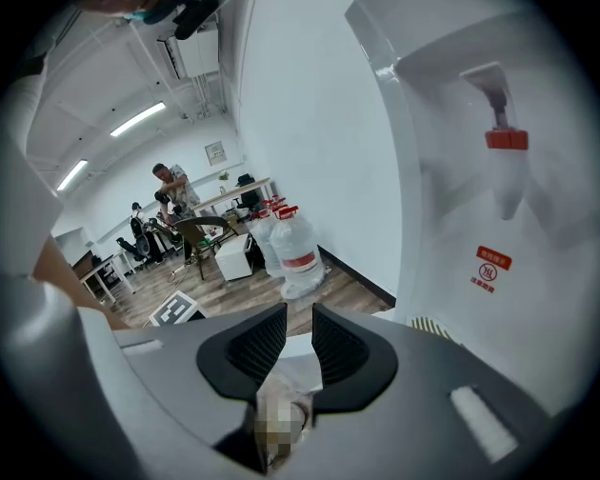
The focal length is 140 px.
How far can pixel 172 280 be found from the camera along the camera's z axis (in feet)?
5.10

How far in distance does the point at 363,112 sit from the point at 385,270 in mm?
599

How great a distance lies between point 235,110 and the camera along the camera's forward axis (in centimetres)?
204.7

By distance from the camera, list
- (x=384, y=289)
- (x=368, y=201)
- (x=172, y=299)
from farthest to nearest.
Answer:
(x=384, y=289), (x=368, y=201), (x=172, y=299)

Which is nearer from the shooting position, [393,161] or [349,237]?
[393,161]

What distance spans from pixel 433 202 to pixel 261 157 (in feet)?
6.72

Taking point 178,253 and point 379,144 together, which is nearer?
point 379,144

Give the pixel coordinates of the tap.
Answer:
(506, 139)

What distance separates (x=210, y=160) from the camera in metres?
3.06

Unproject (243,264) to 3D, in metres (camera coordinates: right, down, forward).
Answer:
(-0.463, 0.200, 1.126)

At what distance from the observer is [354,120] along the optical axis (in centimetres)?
37.5

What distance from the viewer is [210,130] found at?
277.0cm

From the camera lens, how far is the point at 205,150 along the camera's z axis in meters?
2.92

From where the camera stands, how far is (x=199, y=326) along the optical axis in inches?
2.49

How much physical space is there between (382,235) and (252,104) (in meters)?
1.78

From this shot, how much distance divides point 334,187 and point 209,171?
3871 millimetres

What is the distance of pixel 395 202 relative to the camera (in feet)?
1.31

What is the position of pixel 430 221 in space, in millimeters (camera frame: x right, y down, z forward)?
(121, -16, 105)
